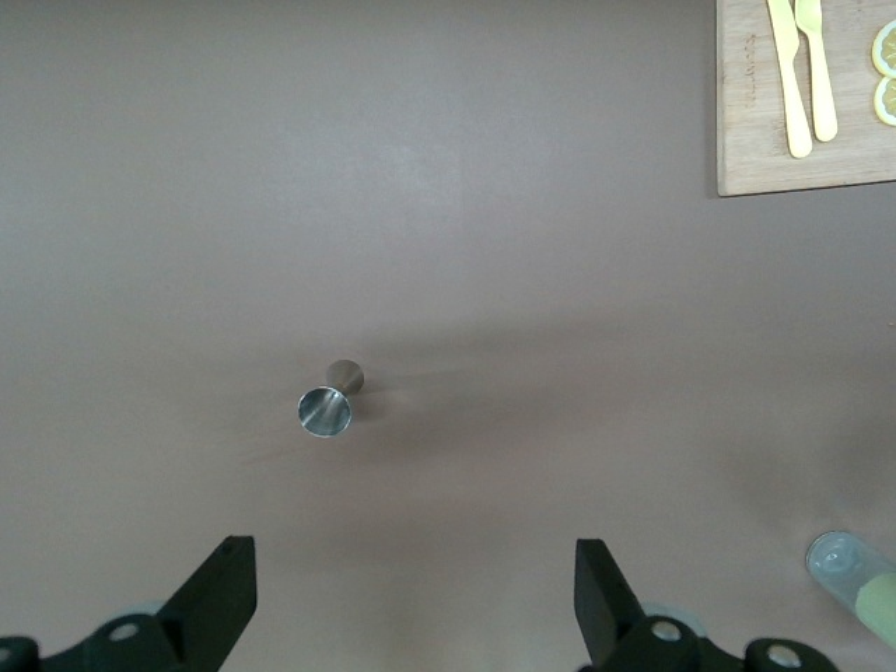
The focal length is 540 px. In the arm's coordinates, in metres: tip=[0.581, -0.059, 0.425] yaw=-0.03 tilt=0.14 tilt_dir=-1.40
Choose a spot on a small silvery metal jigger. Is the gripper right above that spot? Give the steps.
Small silvery metal jigger: pixel (325, 409)
Spot straight below the gripper: (431, 310)
Gap right in the image: about -0.098 m
Gap up in the image: about -0.072 m
Image right, in the arm's axes = (cos(yaw), sin(yaw)) = (cos(-0.03), sin(-0.03)) = (1.000, -0.030)
Image up, in the arm's axes = (-sin(yaw), cos(yaw)) = (0.030, 1.000)
Move = gap right * image right + gap up * image up = -0.098 * (1.000, -0.030) + (-0.072) * (0.030, 1.000) = (-0.100, -0.069) m
Goal = tip + move = (0.581, -0.059) + (-0.100, -0.069) = (0.481, -0.128) m
Length of the move = sqrt((-0.100)^2 + (-0.069)^2) = 0.121 m
Lined up (within 0.02 m)? 0.121 >= 0.02, so no
